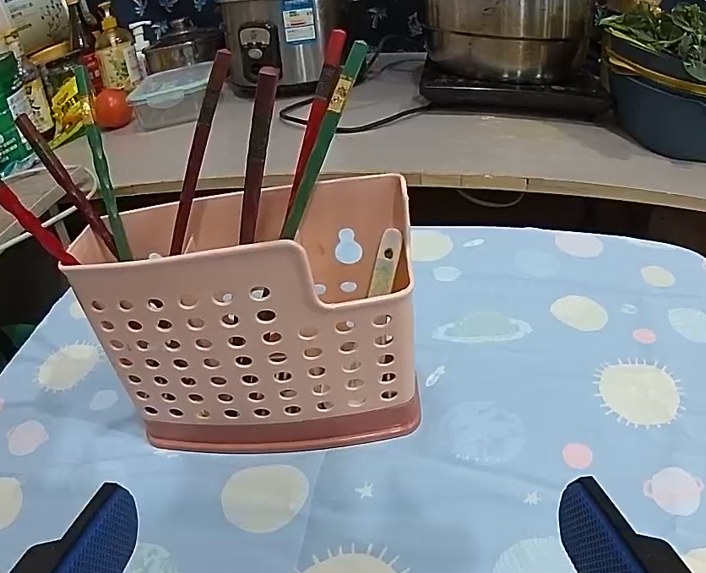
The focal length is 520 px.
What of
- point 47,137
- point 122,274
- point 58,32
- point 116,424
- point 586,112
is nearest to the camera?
point 122,274

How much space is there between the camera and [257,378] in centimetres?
28.7

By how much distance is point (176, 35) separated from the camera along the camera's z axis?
38.70 inches

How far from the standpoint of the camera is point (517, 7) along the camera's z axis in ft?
2.004

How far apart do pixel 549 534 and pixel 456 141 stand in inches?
19.54

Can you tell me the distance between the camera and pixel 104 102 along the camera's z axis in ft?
2.721

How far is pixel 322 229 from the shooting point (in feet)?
0.989

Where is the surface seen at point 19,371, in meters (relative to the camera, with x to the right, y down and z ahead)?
(-0.309, 0.071, 0.408)

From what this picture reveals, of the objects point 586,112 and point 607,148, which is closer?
point 607,148

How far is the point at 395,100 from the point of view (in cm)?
78.1

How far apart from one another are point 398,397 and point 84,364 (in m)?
0.279

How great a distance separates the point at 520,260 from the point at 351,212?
227 mm

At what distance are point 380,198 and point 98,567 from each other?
24.1 cm

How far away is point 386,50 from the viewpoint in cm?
108.0

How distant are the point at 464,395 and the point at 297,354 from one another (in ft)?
0.410

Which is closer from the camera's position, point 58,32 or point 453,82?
point 453,82

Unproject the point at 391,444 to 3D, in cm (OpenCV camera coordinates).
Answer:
(2.4, 9.6, 30.9)

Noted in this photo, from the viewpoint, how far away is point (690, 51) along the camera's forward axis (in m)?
0.469

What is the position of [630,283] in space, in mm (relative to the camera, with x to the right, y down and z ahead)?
(248, -8, 423)

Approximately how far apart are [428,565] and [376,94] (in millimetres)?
735

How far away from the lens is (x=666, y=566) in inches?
2.62

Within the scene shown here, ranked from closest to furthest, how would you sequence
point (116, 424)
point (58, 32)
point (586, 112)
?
point (116, 424)
point (586, 112)
point (58, 32)

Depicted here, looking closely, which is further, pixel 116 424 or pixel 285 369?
pixel 116 424
